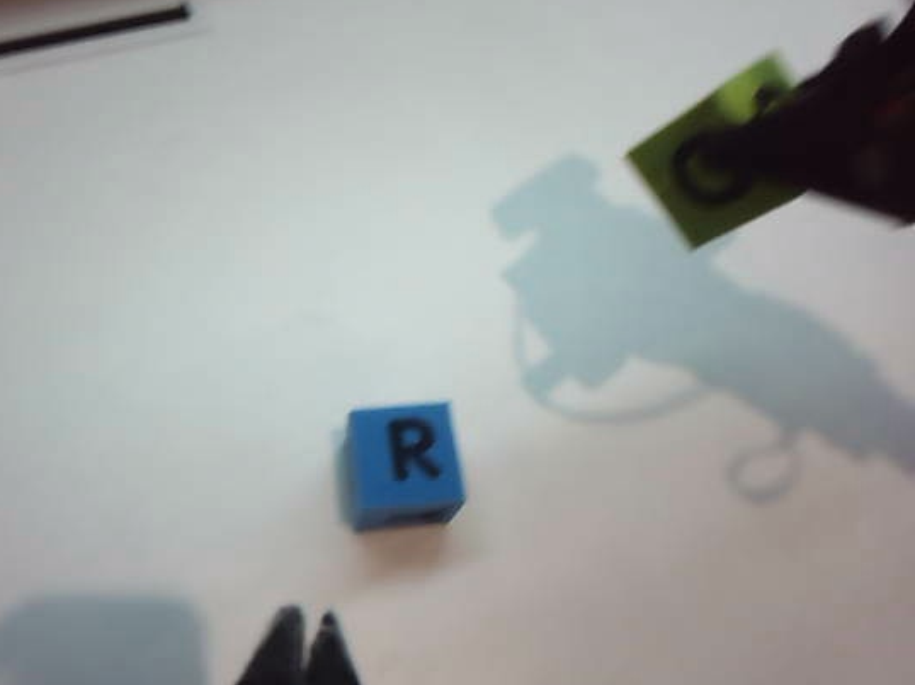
fingers-to-green block at (732,106) vertical offset, gripper frame ... Up 1.1 cm.
TCP to the blue block at (402,454) along tool axis ... 23.1 cm.
axial distance tip to the green block at (732,106) ... 23.9 cm.
left or right from the fingertips to the green block at (732,106) ... Right.
